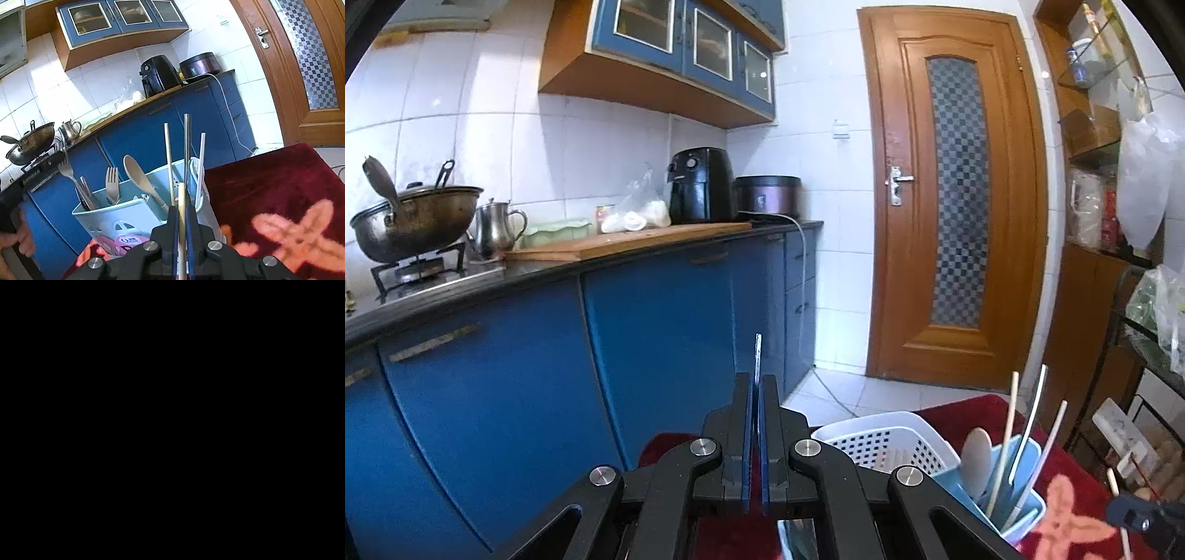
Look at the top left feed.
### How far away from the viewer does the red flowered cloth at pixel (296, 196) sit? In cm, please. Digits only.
23.5

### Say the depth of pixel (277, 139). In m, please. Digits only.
1.408

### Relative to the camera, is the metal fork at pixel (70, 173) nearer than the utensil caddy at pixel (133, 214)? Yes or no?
No

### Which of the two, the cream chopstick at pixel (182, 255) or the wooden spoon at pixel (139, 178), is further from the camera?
wooden spoon

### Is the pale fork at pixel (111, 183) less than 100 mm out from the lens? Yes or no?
No

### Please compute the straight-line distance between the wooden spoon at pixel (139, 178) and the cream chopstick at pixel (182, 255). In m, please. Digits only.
0.137

